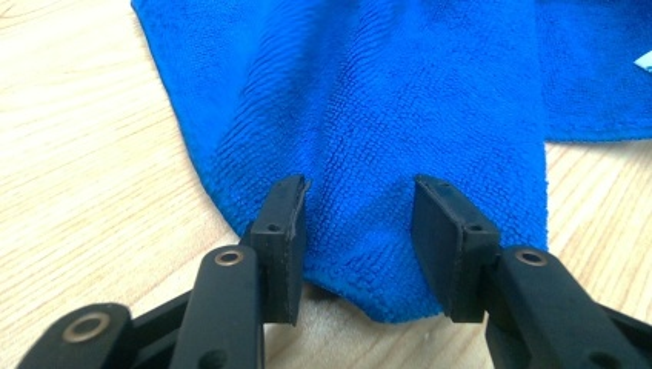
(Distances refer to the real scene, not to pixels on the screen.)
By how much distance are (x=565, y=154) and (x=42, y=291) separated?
188mm

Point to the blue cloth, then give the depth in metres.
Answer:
(362, 139), 0.109 metres

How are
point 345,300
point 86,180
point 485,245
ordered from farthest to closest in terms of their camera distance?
point 86,180
point 345,300
point 485,245

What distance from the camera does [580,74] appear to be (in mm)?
154

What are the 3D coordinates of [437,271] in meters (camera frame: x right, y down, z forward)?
(0.027, 0.021, 0.080)

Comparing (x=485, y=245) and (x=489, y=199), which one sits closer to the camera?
(x=485, y=245)

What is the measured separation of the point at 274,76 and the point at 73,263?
8.8cm

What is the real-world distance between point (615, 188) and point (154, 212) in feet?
0.555

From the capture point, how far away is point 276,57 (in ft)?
0.391

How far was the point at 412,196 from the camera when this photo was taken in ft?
0.335

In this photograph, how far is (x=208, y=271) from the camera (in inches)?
2.50

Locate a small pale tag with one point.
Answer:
[645, 62]

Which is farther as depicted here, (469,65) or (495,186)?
(469,65)

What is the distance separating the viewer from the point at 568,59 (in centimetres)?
15.8

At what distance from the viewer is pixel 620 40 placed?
16.6cm

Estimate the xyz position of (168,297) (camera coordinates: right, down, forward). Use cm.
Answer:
(-4.8, 3.4, 10.0)

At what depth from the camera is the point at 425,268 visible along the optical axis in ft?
0.284

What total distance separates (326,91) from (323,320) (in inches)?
3.06

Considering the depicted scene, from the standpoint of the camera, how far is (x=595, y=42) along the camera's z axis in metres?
0.164
